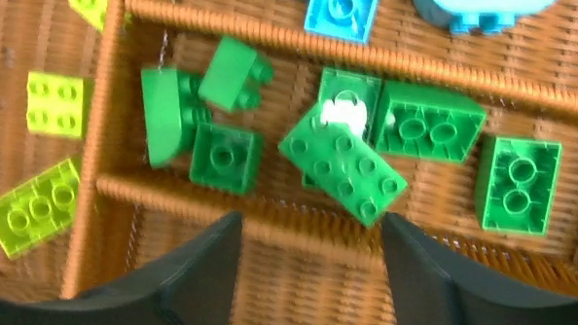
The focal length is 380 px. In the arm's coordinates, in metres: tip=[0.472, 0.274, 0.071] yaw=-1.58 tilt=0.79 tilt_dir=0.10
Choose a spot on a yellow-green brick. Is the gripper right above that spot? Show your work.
Yellow-green brick: at (59, 99)
Where the gripper would land: (326, 193)
Offset right in the image ≈ -0.140 m
Offset up in the image ≈ 0.054 m
Image right, in the arm's axes = (cos(yaw), sin(yaw)) = (cos(-1.58), sin(-1.58)) = (-0.009, -1.000)
Image up, in the arm's axes = (-sin(yaw), cos(yaw)) = (1.000, -0.009)
Move = offset right × image right + offset up × image up = -0.140 × (-0.009, -1.000) + 0.054 × (1.000, -0.009) = (0.055, 0.140) m
New position = tip + move = (0.472, 0.274) + (0.055, 0.140) = (0.527, 0.414) m
Distance to move = √(0.055² + 0.140²) = 0.150 m
Lined up (within 0.02 m)? 0.150 ≥ 0.02, so no
